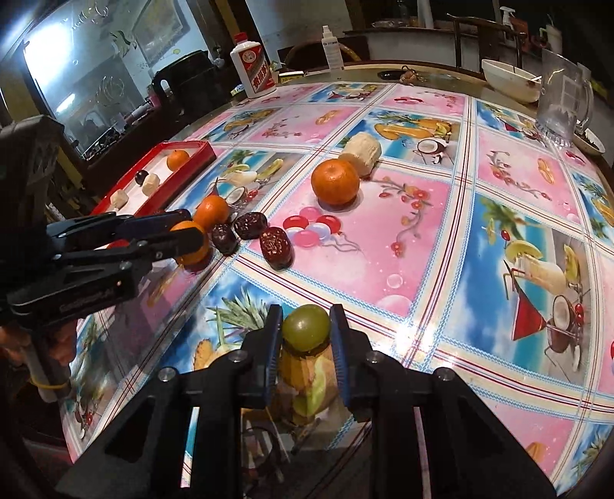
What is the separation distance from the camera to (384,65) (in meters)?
0.548

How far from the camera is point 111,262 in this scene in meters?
0.095

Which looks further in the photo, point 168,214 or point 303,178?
point 303,178

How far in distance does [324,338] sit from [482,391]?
3.67 inches

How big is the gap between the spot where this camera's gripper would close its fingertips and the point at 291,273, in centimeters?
3.7

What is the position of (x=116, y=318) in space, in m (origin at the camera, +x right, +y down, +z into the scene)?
(-0.190, 0.066, 0.176)

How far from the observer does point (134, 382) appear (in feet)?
0.429

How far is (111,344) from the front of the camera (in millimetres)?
157

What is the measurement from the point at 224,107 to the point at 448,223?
0.621 meters

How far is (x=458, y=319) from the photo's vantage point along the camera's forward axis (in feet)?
0.352

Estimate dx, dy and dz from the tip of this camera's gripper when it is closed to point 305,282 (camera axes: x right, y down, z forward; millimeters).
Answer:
(0, -18, 20)

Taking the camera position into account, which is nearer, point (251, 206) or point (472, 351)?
point (472, 351)

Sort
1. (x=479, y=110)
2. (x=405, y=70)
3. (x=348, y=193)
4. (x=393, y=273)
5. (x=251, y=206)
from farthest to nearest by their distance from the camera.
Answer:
(x=405, y=70) > (x=479, y=110) > (x=251, y=206) > (x=348, y=193) > (x=393, y=273)

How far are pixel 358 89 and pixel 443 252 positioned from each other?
37.4 centimetres

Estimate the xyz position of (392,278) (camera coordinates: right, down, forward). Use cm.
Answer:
(5.3, 1.5, 13.4)

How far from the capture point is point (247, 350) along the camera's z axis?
0.275 ft

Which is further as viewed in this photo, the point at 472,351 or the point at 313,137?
the point at 313,137

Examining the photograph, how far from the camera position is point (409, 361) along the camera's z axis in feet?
0.340

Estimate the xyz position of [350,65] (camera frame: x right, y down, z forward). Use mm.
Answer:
(151, -615, 583)

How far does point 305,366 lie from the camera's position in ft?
0.385

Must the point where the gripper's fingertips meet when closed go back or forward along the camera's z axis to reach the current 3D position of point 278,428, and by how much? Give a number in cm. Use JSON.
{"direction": "back", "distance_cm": 3.0}

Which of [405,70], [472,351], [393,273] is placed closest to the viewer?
[472,351]

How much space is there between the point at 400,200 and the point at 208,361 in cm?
17.9

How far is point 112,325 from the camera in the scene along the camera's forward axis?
0.172 m

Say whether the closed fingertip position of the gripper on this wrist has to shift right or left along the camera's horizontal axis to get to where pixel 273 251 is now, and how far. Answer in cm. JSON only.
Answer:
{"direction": "left", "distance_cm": 2.1}

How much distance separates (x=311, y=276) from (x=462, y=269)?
0.320 feet

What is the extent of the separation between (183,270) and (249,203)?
0.086m
